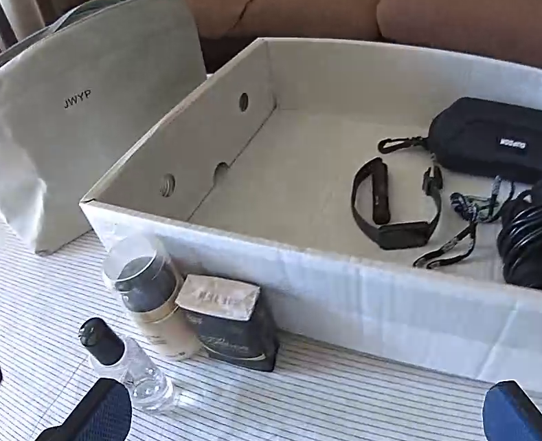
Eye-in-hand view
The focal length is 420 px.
The depth of the spot at x=476, y=153 is 15 inches.
Measured from the camera, the spot at x=360, y=305 is 9 inches away.
The distance between the lens and the spot at x=196, y=3 is 44 inches.
Looking at the spot at x=490, y=56 and the spot at x=335, y=309, the one further back is the spot at x=490, y=56.
The distance from the spot at x=467, y=193 to the spot at x=360, y=305 is 9 inches.
The distance of the spot at x=335, y=309 from the spot at x=490, y=56 is about 35 inches.
The camera sees the spot at x=467, y=193 at a depth of 15 inches.
